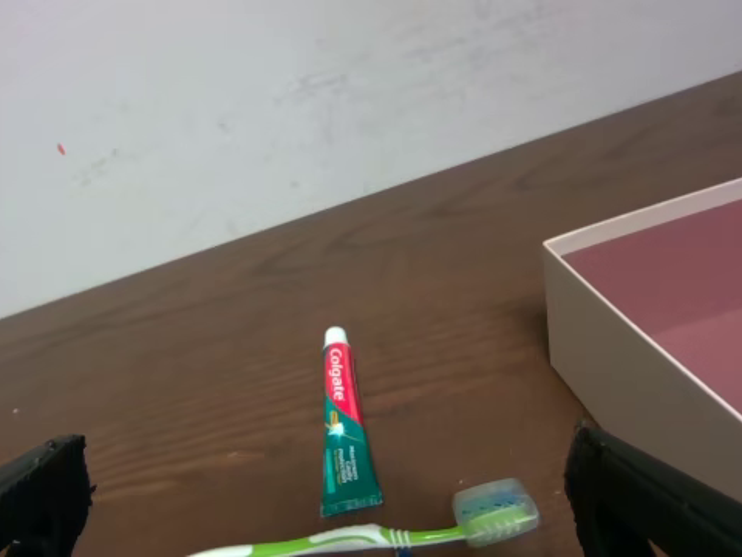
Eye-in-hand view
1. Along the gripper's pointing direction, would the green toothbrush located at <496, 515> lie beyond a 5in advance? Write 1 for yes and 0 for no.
0
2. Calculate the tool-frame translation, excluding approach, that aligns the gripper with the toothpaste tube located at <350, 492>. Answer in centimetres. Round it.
right: 2cm; down: 15cm
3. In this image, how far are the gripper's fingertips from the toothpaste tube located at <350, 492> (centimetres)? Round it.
20cm
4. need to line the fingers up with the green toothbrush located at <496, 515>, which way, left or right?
right
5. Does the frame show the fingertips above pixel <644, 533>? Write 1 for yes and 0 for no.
1
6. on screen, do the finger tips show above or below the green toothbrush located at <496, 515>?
above
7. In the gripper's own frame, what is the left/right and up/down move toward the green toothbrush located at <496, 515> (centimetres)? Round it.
right: 9cm; down: 13cm
